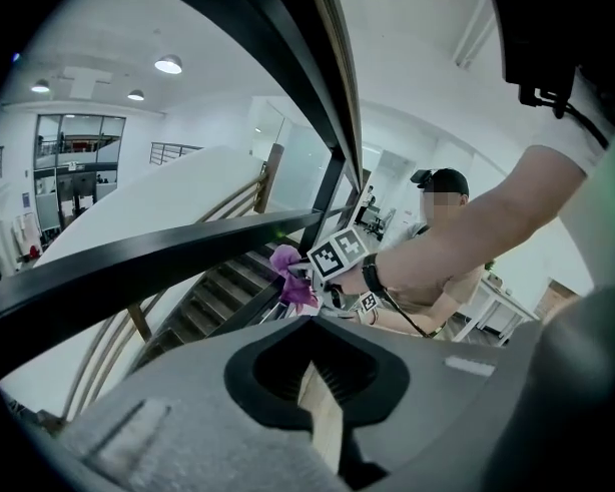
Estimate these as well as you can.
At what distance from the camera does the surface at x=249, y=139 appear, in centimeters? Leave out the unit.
257.2

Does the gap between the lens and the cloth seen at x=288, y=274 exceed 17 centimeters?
Yes.

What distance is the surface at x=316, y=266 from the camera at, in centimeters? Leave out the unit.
29.1

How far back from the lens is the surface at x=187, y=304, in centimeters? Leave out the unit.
155.3

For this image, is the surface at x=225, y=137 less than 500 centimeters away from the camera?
Yes.

